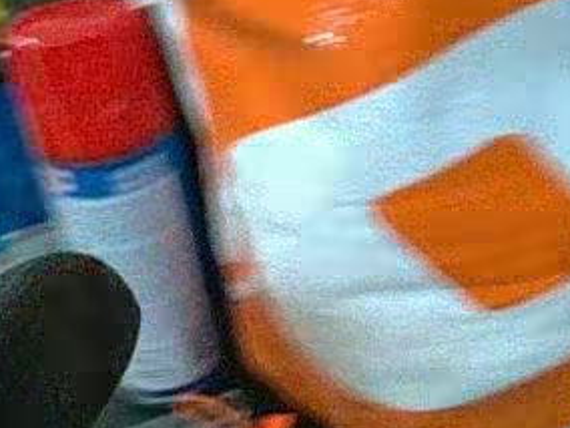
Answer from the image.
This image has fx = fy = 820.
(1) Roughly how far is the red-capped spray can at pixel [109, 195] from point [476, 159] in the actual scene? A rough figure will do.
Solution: 16 cm
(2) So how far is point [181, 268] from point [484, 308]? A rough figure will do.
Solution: 15 cm
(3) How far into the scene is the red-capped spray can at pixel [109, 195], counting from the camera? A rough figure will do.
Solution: 32 cm
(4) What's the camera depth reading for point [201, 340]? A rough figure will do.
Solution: 37 cm
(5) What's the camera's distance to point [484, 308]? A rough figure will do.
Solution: 25 cm
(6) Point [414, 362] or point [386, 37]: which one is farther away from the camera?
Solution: point [414, 362]
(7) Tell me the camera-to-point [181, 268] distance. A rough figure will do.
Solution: 35 cm
